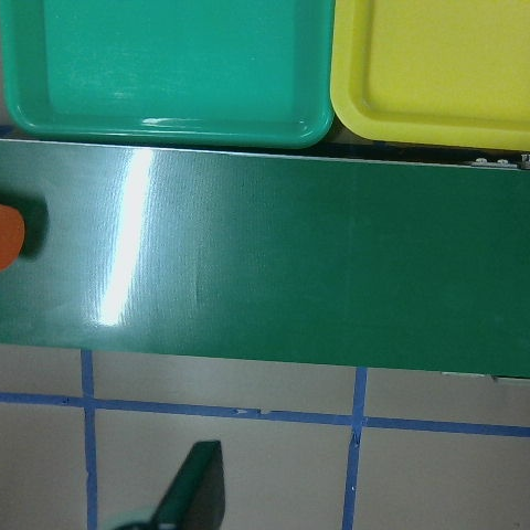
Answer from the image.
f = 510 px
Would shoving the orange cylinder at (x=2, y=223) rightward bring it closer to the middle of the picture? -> yes
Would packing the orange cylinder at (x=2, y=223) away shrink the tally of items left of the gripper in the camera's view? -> yes
